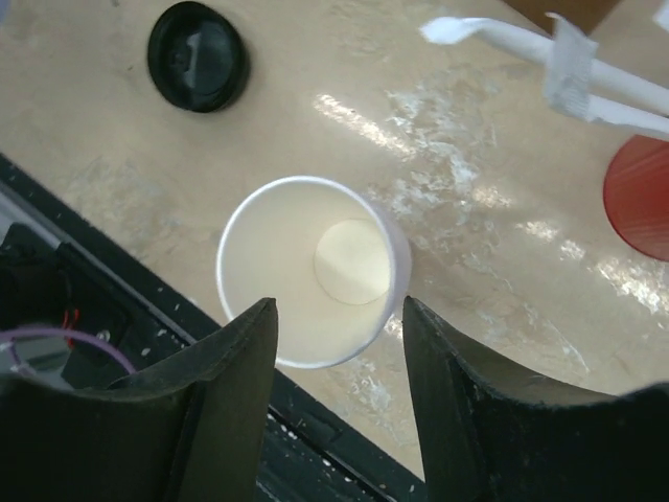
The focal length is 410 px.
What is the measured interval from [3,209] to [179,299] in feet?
0.893

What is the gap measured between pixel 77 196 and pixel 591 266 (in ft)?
1.707

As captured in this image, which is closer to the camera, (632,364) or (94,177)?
(632,364)

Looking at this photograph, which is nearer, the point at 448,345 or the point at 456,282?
the point at 448,345

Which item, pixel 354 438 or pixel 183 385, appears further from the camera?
pixel 354 438

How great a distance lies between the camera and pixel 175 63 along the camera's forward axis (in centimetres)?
38.8

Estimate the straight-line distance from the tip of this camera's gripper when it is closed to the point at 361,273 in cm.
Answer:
14.5

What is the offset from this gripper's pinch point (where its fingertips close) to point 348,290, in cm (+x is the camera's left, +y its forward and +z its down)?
(-0.6, 14.5, 0.5)

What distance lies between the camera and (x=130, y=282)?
44.4 cm

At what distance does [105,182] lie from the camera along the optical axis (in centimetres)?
45.1

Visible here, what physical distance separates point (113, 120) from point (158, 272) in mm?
176

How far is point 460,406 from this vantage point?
0.237 ft

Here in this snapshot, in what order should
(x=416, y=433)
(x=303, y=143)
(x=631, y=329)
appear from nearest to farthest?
(x=631, y=329), (x=416, y=433), (x=303, y=143)

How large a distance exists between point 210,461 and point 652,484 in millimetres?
65

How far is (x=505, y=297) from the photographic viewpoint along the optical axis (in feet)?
1.086

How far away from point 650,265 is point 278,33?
1.216ft

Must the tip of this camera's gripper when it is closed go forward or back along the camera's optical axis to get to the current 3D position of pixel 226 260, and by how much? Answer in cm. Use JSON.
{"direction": "forward", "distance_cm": 5.6}

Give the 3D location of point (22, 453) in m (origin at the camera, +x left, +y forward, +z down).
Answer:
(0.027, 0.035, 0.017)

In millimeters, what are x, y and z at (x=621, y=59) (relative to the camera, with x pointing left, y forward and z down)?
(-208, 303, -148)

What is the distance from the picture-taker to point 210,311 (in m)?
0.414

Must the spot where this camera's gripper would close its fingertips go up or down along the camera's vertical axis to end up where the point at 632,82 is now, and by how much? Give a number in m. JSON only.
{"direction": "up", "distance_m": 0.070}

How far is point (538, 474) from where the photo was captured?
0.051 meters

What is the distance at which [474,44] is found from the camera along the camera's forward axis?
1.098ft

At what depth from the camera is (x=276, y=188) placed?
197 mm

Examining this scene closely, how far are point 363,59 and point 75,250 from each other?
0.380 meters

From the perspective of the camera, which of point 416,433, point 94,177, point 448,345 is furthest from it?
point 94,177

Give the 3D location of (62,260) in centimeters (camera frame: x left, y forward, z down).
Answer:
(31.7, 46.0, 0.4)
